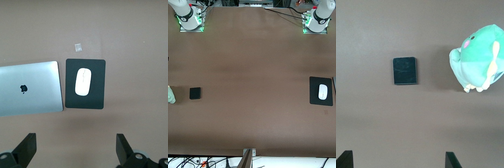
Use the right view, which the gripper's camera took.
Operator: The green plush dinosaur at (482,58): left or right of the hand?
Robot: right
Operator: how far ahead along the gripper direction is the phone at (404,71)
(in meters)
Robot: 0.342 m
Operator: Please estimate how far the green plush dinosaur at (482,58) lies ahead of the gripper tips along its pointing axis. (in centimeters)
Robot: 16.1 cm
